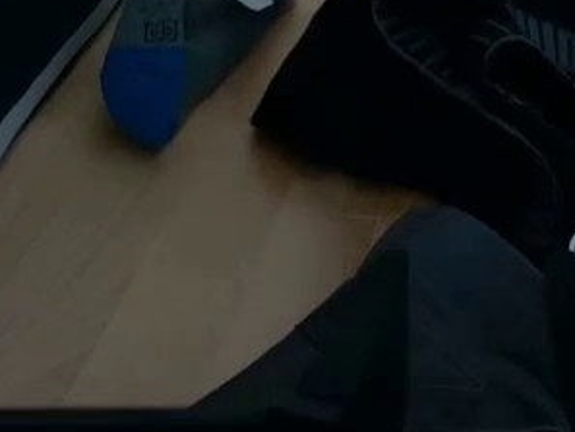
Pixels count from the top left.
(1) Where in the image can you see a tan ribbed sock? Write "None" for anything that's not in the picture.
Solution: None
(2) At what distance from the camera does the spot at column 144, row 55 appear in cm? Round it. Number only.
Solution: 29
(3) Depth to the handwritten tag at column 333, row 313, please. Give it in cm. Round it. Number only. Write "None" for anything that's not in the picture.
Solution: None
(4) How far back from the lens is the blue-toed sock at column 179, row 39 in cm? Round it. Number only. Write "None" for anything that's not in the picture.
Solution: 30
